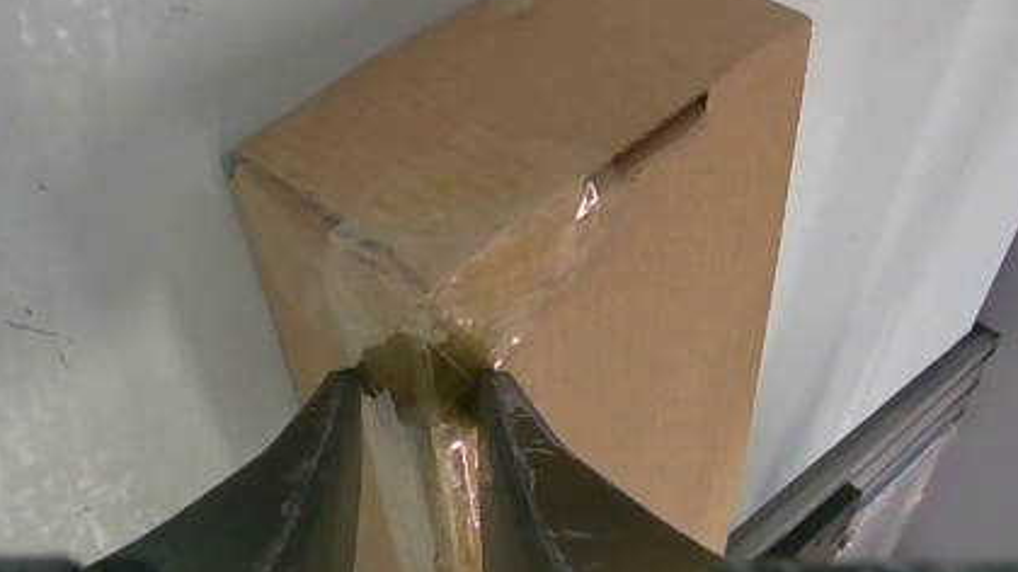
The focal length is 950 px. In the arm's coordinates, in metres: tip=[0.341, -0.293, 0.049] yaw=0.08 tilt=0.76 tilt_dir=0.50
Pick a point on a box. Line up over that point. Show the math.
Box: at (539, 192)
Going straight down, the gripper lands at: (285, 278)
Error right in the image ≈ 0.011 m
Error up in the image ≈ 0.035 m
Image right, in the arm's axes = (cos(yaw), sin(yaw)) = (cos(0.08), sin(0.08)) = (0.997, 0.080)
Image up, in the arm's axes = (-sin(yaw), cos(yaw)) = (-0.080, 0.997)
Move = error right × image right + error up × image up = 0.011 × (0.997, 0.080) + 0.035 × (-0.080, 0.997) = (0.008, 0.036) m
Goal = tip + move = (0.341, -0.293) + (0.008, 0.036) = (0.349, -0.257) m
Length of the move = √(0.008² + 0.036²) = 0.037 m
Lined up before moving (within 0.02 m)? 0.037 ≥ 0.02, so no
